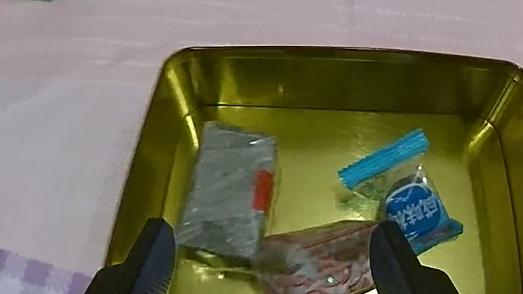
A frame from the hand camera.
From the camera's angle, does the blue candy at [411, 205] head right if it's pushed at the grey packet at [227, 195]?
no
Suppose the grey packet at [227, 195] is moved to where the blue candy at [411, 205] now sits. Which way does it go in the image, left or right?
right
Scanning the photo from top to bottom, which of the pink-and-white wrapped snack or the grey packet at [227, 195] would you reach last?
the pink-and-white wrapped snack
